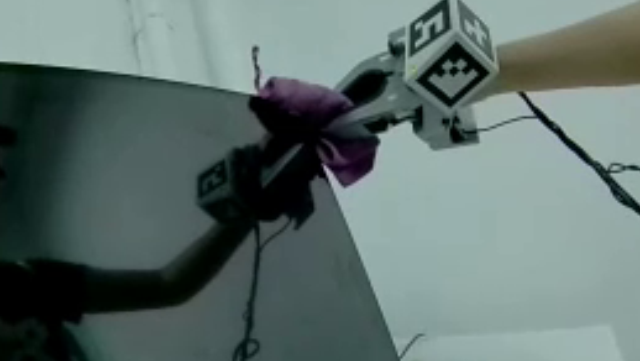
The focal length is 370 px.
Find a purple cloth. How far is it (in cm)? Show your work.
Location: (315, 107)
Edge pixels: (281, 77), (370, 170)
Size in the image = √((370 - 281)² + (170 - 77)²) = 129 px
Real size ≈ 15.3 cm
Distance from the camera = focal length · real size / size in the image = 370 · 15.3 / 129 = 43.9 cm
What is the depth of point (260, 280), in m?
0.291
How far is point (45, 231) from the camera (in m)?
0.189
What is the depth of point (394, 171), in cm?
78.4
